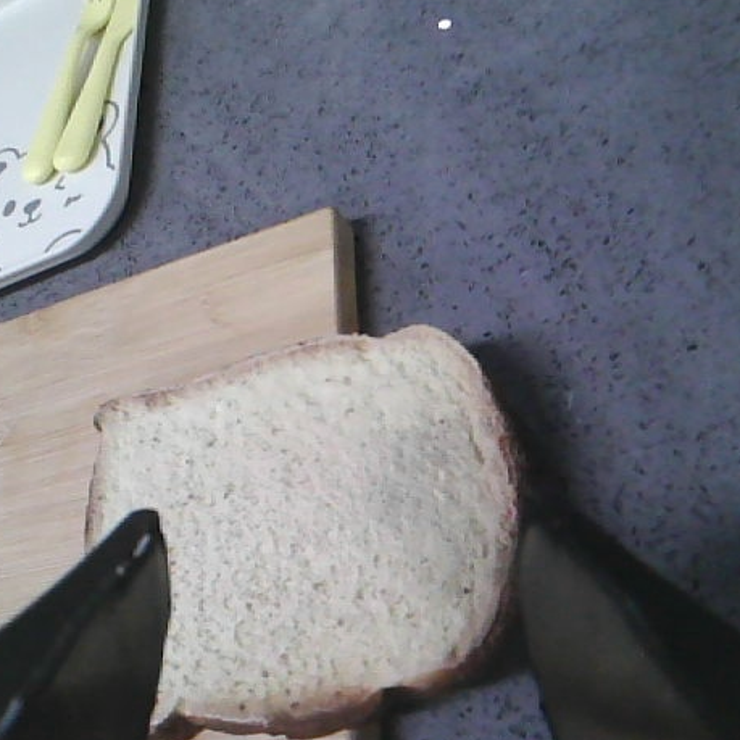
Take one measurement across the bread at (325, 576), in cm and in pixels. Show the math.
Physical span ~ 10.8 cm
Edges: (256, 356), (369, 717)
Span in the image = sqrt((369 - 256)**2 + (717 - 356)**2) = 378 px
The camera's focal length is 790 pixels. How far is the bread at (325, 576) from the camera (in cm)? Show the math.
Distance from the camera = focal length * physical span / span in the image = 790 * 10.8 / 378 = 22.6 cm
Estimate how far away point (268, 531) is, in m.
0.220
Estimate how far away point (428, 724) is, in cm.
20.9
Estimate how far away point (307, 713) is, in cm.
19.2
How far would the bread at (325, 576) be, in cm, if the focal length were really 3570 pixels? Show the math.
Distance from the camera = focal length * physical span / span in the image = 3570 * 10.8 / 378 = 102.0 cm
